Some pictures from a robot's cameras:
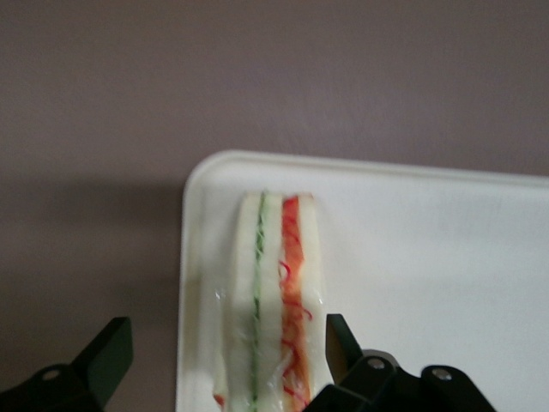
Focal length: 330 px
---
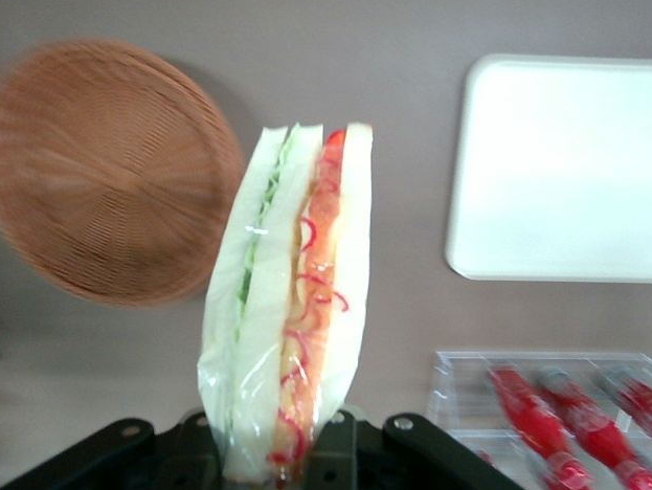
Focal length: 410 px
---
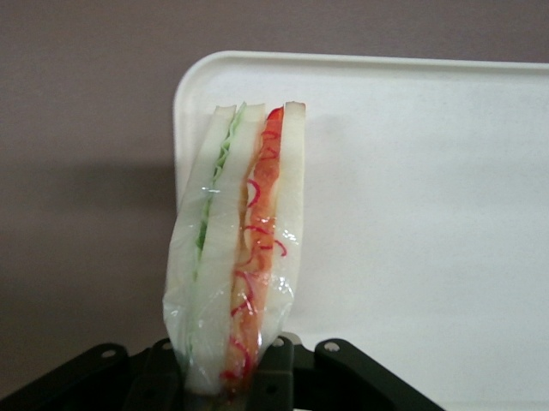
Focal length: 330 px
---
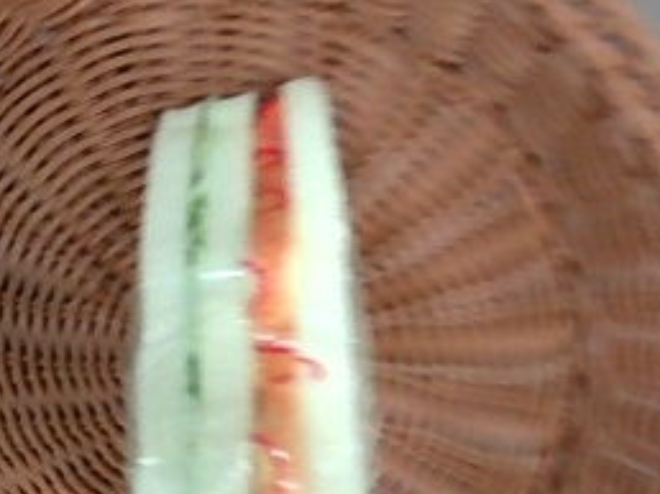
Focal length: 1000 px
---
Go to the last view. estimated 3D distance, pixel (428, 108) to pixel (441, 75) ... 1.0 centimeters
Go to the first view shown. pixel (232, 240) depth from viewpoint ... 23.9 centimeters
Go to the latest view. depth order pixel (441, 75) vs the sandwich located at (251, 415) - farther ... Pixel (441, 75)
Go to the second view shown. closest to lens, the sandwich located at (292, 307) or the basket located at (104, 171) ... The sandwich
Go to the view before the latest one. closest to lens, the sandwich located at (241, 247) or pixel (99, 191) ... The sandwich located at (241, 247)
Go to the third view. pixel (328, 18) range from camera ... 20.1 centimeters
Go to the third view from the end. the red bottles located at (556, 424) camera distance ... 45.9 centimeters
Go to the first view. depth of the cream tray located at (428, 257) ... 25.4 centimeters
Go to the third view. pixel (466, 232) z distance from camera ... 22.8 centimeters
